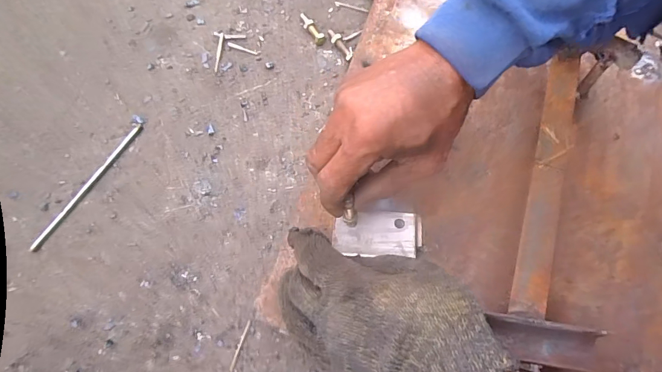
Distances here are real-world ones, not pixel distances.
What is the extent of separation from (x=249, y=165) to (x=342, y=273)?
0.587 feet

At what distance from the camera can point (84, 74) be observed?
40.5 centimetres

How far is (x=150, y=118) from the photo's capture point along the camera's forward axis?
1.276 feet

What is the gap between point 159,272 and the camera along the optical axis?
33.8cm

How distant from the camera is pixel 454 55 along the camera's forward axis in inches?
9.33

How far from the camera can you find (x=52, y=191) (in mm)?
358

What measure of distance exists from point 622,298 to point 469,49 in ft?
0.801

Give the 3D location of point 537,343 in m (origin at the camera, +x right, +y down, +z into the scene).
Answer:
(0.138, 0.105, 0.262)

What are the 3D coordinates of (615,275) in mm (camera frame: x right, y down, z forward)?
(233, 74, 321)

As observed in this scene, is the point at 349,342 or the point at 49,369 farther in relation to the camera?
the point at 49,369

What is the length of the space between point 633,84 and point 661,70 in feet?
0.135

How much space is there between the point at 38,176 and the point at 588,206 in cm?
49.7

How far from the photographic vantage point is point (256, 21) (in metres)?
0.439

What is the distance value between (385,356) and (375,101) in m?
0.145

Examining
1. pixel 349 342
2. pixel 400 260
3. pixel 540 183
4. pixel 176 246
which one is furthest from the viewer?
pixel 176 246

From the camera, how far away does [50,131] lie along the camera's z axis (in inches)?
15.05

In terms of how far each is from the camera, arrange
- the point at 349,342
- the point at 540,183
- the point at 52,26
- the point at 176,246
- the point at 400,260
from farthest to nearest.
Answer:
1. the point at 52,26
2. the point at 176,246
3. the point at 540,183
4. the point at 400,260
5. the point at 349,342

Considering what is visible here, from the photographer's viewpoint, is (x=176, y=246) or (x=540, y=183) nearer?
(x=540, y=183)

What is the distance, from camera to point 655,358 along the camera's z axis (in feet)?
0.991

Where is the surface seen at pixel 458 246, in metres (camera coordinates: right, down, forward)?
(0.106, 0.050, 0.323)

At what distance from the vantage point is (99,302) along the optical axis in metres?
0.326

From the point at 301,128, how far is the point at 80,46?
0.254 metres

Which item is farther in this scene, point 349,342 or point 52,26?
point 52,26
